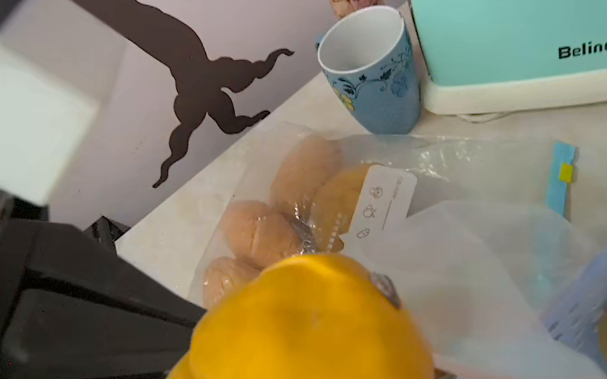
In terms of distance to the camera, between the point at (405, 127) and the point at (40, 360) the larger belongs to the point at (405, 127).
Out of the point at (556, 78) and the point at (170, 315), closest to the camera is the point at (170, 315).
The distance between the lens and the point at (362, 152) is 418 mm.
The estimated depth of the point at (275, 252) from the camera is 382 mm.
The estimated distance from the point at (170, 315) to the point at (40, 360) is 39 mm.
